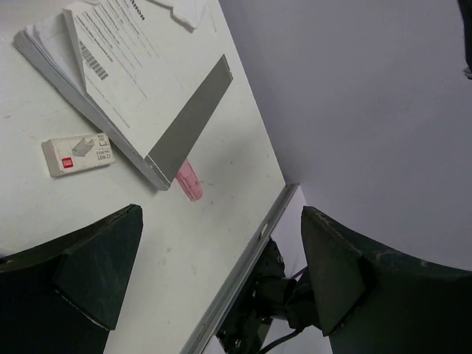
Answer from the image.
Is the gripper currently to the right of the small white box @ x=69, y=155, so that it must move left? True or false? true
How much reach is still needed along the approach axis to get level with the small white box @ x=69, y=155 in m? 0.088 m
